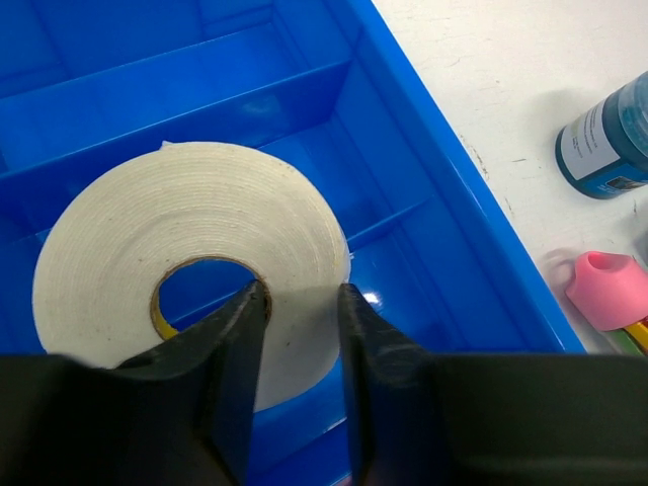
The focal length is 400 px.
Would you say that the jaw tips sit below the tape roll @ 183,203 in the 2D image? Yes
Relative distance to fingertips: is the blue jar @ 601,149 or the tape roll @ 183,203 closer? The tape roll
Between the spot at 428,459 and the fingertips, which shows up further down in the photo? The spot at 428,459
